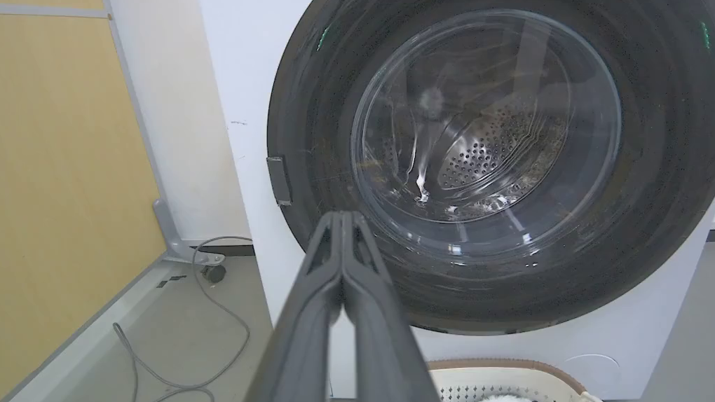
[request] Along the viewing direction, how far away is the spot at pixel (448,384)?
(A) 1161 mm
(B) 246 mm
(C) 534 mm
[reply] C
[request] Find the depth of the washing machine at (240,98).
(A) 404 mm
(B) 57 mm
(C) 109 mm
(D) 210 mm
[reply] A
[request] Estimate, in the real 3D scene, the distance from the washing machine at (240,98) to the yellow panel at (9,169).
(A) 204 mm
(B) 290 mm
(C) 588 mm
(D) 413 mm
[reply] C
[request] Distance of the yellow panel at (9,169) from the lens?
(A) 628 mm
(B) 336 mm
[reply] A
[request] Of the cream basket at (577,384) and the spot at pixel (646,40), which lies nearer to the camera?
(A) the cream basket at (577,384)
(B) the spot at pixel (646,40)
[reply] B
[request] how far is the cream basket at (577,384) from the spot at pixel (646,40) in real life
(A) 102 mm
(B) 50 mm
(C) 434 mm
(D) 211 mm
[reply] C
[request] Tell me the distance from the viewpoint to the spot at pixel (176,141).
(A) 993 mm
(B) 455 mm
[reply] A
